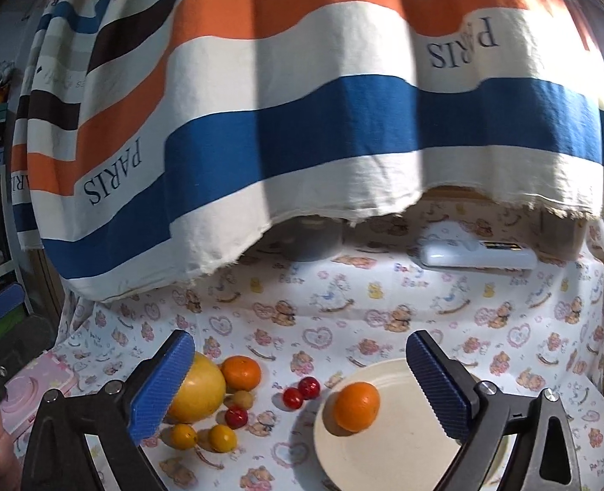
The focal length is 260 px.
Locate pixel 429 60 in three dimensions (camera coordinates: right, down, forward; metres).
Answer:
(0.143, -0.210, 0.213)

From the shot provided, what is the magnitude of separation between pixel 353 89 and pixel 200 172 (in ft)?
0.412

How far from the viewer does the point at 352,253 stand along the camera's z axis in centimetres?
29.5

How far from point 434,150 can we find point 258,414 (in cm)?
34.3

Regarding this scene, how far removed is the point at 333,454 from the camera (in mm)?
172

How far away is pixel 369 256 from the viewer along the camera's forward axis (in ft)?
0.917

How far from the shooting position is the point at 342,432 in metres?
0.199

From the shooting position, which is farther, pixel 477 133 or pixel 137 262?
pixel 137 262

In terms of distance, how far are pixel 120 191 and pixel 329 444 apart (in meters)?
0.358

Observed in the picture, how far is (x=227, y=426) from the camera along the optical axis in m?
0.200

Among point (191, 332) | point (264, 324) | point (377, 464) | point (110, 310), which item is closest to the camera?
point (377, 464)

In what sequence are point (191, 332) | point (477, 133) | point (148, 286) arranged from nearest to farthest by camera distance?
1. point (477, 133)
2. point (148, 286)
3. point (191, 332)

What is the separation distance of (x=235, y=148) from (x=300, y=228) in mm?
118

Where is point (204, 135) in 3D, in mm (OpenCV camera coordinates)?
(-70, -80, 166)

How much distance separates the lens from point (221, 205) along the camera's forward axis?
0.591 ft

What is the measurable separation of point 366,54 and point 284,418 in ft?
1.129

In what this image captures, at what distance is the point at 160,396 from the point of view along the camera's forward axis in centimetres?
6.8

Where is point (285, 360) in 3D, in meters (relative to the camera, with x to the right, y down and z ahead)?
(-0.021, 0.143, 0.305)

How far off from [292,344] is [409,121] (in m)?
0.271

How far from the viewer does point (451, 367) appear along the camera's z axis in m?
0.072

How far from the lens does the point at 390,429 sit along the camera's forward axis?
0.641 feet

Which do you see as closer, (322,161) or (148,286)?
(322,161)
